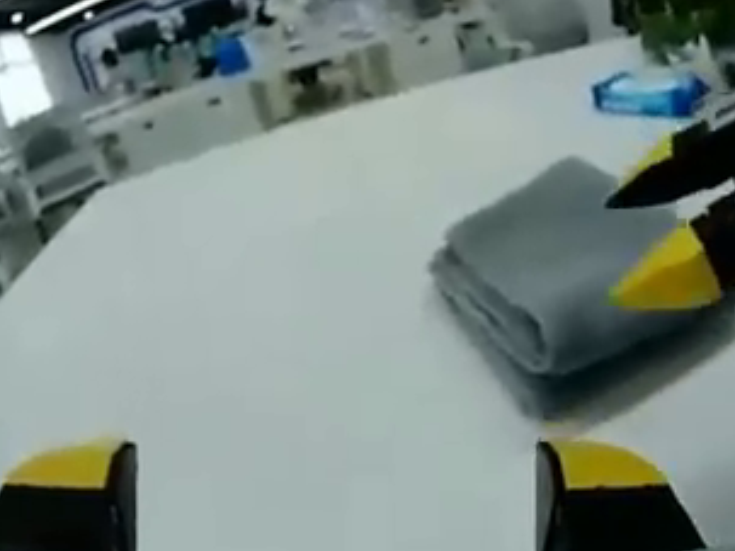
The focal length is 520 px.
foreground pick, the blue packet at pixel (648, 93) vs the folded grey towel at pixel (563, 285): The folded grey towel.
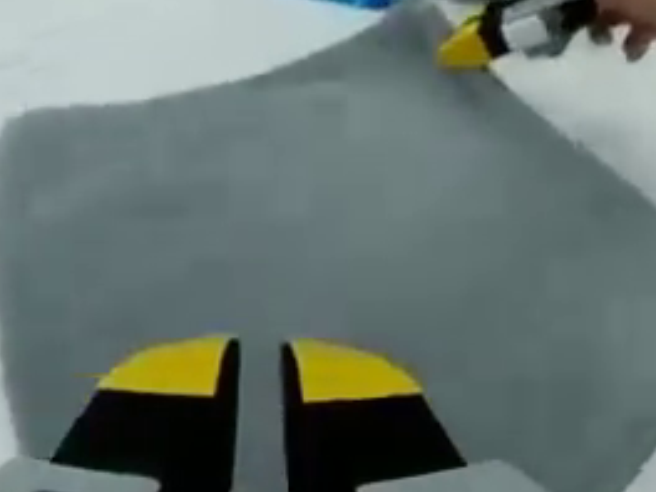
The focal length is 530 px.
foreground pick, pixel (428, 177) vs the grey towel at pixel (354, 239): The grey towel at pixel (354, 239).
